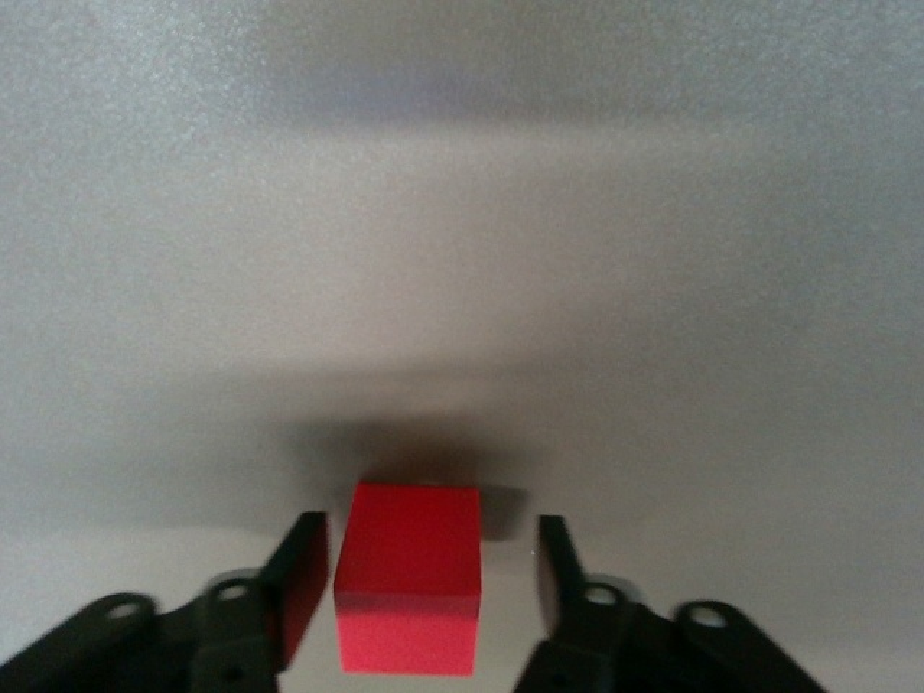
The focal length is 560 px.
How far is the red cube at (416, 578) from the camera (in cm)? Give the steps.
Real size ≈ 3.4 cm
Endpoints: (335, 576), (481, 581)
Apparent size = √((481 − 335)² + (581 − 576)²) = 146 px
Distance from the camera = focal length × real size / apparent size = 560 × 3.4 / 146 = 13.0 cm
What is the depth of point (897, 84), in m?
0.104
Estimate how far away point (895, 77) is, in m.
0.104
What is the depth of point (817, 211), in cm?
11.6
